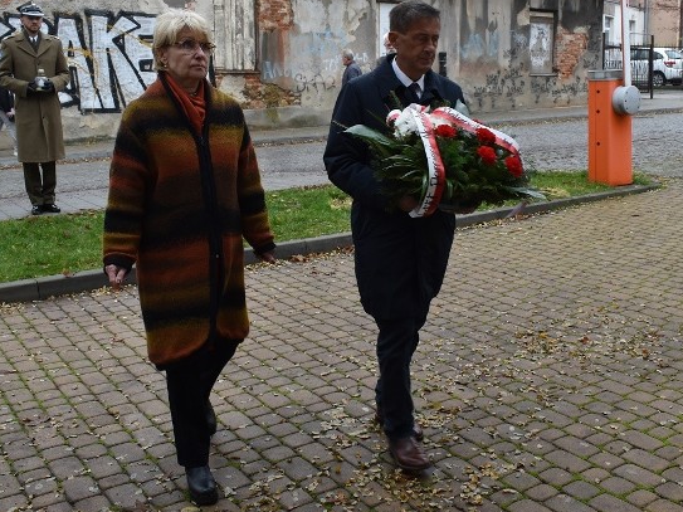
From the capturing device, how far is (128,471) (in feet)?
14.1

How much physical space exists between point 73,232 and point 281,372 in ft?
13.9

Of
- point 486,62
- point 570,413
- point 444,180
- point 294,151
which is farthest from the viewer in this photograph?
point 486,62

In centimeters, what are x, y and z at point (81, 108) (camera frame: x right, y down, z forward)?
(-529, -300, 1895)

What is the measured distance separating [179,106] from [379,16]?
2027cm

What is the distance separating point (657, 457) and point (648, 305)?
2.66 meters

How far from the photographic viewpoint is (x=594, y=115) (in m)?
11.7

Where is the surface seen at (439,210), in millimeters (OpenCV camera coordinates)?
(426, -197, 4000)

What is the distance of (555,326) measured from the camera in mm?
6299

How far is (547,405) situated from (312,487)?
4.96ft

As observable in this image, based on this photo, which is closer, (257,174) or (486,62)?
(257,174)

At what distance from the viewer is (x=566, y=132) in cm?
1987

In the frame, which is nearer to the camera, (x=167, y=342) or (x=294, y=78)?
(x=167, y=342)

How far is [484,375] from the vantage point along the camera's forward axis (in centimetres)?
543

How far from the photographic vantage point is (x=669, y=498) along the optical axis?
3882 mm

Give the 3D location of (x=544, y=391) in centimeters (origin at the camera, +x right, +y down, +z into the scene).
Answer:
(113, 76, 514)

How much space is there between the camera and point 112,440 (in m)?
4.65

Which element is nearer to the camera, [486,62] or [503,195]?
[503,195]

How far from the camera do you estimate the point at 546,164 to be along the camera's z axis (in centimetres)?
1427

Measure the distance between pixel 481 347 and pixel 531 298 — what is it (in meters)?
1.26

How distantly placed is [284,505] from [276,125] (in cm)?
1840

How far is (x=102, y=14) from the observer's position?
18.9 m

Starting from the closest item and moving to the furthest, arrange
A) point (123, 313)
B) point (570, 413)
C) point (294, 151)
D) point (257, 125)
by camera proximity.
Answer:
1. point (570, 413)
2. point (123, 313)
3. point (294, 151)
4. point (257, 125)
